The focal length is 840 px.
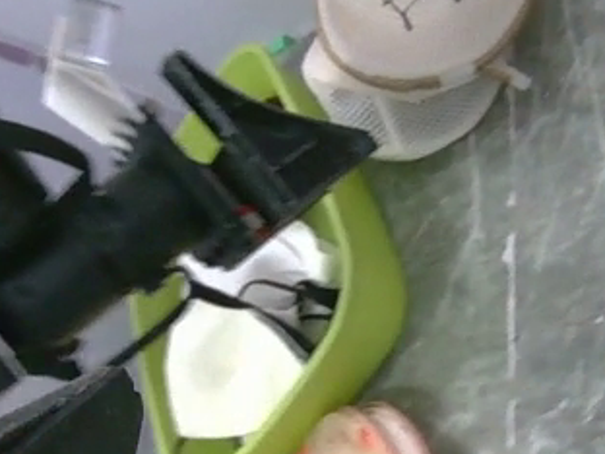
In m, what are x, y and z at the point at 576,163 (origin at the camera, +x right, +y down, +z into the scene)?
(0.177, -0.041, 0.526)

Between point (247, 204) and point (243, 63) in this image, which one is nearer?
point (247, 204)

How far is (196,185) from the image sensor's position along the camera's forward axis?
0.44 m

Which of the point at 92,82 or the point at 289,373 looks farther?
the point at 289,373

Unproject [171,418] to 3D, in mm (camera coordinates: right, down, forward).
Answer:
(-109, 163, 726)

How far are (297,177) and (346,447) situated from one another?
0.24 m

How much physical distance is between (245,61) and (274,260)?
0.669ft

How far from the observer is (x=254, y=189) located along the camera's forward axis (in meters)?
0.43

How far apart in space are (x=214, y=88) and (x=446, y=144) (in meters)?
0.23

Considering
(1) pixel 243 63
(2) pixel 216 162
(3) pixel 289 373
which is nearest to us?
(2) pixel 216 162

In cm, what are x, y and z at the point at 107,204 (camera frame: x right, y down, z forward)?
(-9.4, -1.0, 43.5)

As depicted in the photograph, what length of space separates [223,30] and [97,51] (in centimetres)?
43.6

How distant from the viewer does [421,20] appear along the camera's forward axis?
0.58 metres

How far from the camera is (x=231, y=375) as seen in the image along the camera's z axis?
692 millimetres

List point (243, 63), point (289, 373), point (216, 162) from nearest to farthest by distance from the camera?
point (216, 162)
point (289, 373)
point (243, 63)

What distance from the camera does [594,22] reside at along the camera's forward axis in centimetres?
54.7

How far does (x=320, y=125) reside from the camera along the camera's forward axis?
1.523 ft

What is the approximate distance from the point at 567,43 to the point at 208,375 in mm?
379

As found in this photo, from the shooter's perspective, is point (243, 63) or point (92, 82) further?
point (243, 63)

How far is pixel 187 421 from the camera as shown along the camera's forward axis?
0.70 metres

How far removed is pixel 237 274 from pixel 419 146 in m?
0.19

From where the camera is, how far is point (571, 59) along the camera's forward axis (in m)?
0.55

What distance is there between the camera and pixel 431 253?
0.62 meters
